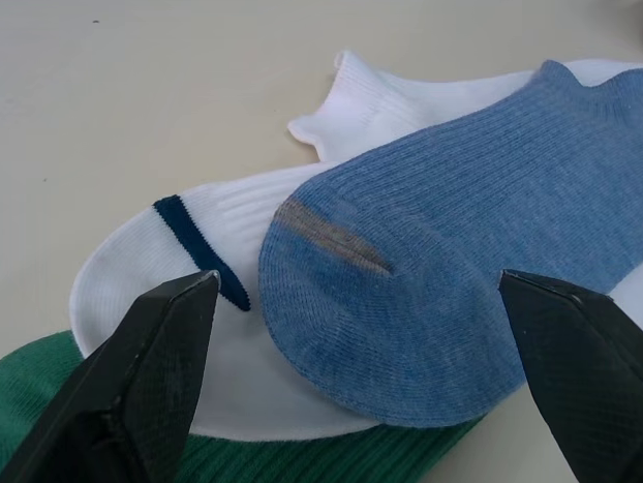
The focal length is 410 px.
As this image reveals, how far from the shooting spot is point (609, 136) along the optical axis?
0.573 ft

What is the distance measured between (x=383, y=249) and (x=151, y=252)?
6.7 cm

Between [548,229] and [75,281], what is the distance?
15.1 cm

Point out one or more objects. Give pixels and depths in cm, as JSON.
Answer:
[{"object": "green sock", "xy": [304, 466], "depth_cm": 9.6}, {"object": "white socks", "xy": [228, 353], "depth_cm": 10.7}, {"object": "ribbed light blue sock", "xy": [479, 296], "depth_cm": 12.1}]

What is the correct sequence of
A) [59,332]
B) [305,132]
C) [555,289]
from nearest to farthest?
[555,289]
[59,332]
[305,132]

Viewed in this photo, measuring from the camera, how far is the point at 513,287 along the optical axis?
0.092 metres

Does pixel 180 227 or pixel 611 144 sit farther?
pixel 611 144

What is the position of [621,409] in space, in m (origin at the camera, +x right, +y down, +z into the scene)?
(0.045, 0.025, 0.060)

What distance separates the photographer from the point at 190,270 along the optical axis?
12.0 centimetres

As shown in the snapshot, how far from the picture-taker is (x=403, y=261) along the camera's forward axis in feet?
0.399

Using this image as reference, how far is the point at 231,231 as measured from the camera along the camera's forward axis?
132 millimetres

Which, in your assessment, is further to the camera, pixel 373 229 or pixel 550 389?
pixel 373 229

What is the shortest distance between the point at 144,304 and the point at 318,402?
0.050 m

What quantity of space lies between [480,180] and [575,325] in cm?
8.9

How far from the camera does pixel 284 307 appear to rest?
10.4 centimetres

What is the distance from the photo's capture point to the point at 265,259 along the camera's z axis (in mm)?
112

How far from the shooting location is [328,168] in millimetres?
147

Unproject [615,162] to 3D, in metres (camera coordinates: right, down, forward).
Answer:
(0.122, -0.032, 0.167)
